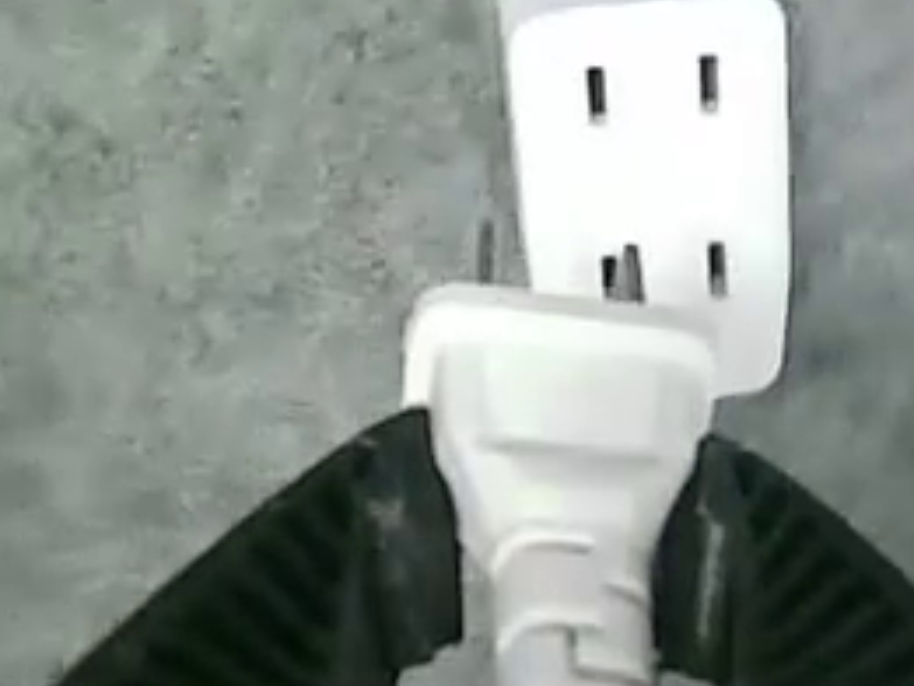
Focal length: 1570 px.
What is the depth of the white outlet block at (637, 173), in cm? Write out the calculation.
Actual span ≈ 3.0 cm
Opposite edges: (516, 173), (789, 173)
Span in the image = 789 - 516 = 273 px
Depth = focal length · actual span / span in the image = 1570 · 3.0 / 273 = 17.3 cm
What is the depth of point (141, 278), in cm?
18.7
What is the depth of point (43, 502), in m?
0.196
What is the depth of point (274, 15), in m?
0.178
